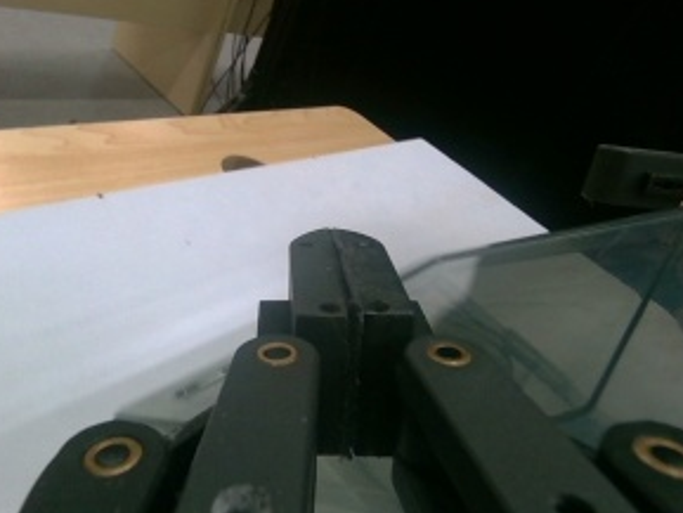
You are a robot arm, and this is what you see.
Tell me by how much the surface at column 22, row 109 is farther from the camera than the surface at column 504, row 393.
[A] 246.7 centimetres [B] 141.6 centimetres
B
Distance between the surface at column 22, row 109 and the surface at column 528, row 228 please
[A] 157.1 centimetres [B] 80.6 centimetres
A
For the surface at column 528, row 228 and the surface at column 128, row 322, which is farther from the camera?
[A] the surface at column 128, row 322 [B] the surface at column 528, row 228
B
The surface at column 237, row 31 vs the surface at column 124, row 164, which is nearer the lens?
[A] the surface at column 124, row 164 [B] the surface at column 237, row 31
A
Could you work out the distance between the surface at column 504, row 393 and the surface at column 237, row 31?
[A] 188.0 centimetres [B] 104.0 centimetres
A
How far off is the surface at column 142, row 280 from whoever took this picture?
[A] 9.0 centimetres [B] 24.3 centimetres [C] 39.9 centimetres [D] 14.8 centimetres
B
